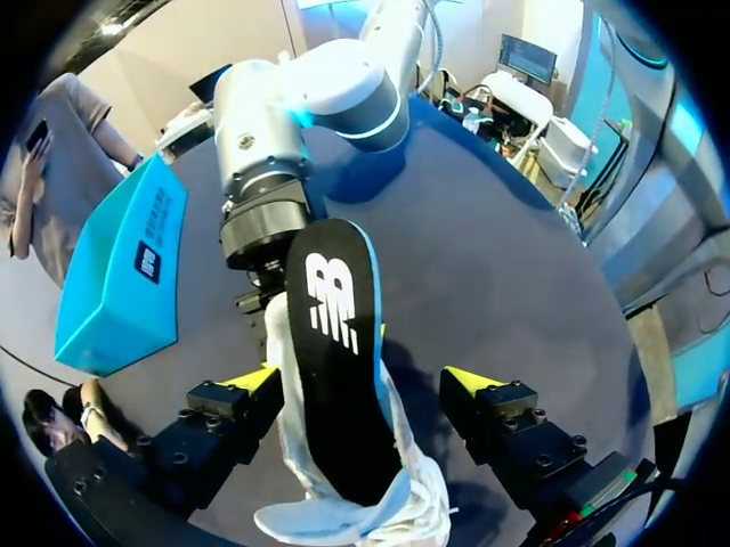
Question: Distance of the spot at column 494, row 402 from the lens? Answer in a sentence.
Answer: From where the picture was taken, the spot at column 494, row 402 is about 6.6 cm away.

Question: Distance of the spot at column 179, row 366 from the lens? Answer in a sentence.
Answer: From where the picture was taken, the spot at column 179, row 366 is about 25.0 cm away.

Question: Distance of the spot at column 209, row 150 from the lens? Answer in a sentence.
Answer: From where the picture was taken, the spot at column 209, row 150 is about 52.0 cm away.

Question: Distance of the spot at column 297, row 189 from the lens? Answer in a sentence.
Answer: From where the picture was taken, the spot at column 297, row 189 is about 18.1 cm away.

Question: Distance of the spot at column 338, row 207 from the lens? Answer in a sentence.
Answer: From where the picture was taken, the spot at column 338, row 207 is about 34.2 cm away.

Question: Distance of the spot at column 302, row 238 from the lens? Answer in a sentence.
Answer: From where the picture was taken, the spot at column 302, row 238 is about 13.6 cm away.

